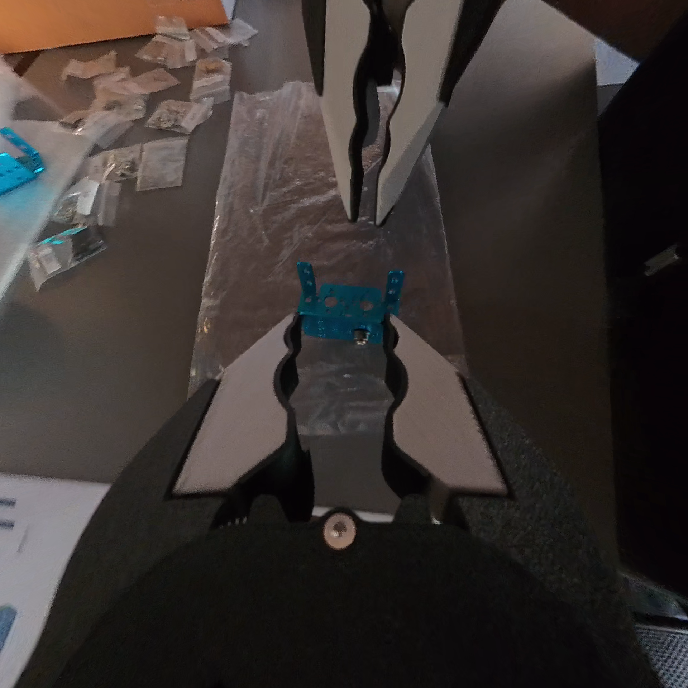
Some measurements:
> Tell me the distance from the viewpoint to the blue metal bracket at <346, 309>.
Roughly 0.159 meters
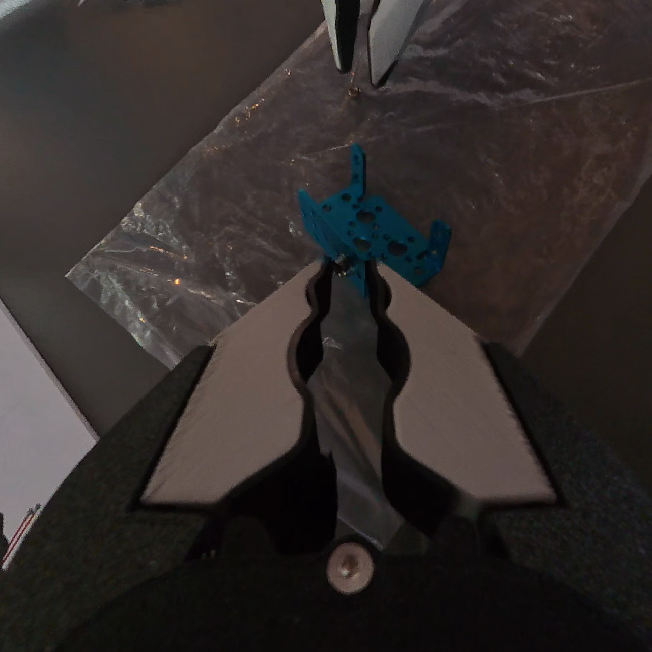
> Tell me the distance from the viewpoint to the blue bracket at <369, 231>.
Roughly 0.163 meters
